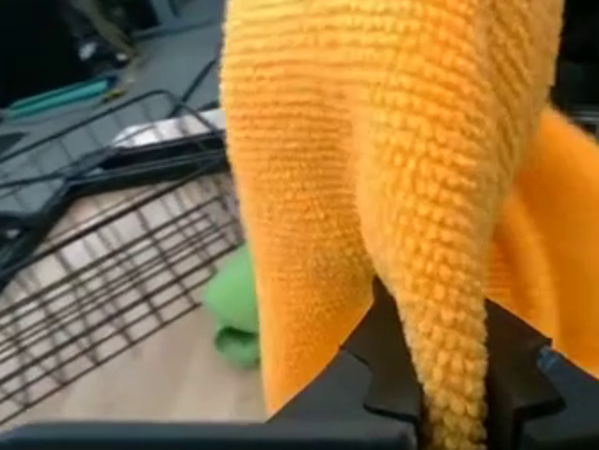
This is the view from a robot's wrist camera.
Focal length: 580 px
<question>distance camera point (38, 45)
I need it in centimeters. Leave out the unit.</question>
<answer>405.0</answer>
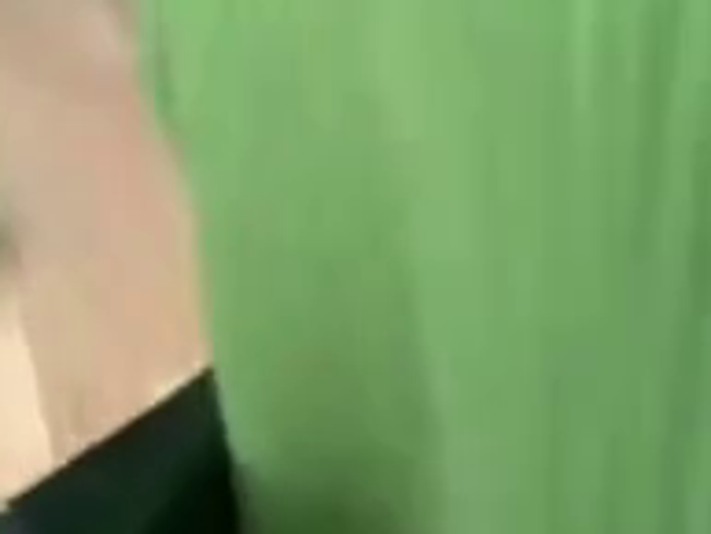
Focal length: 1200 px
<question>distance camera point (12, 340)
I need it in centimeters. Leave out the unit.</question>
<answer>35.8</answer>
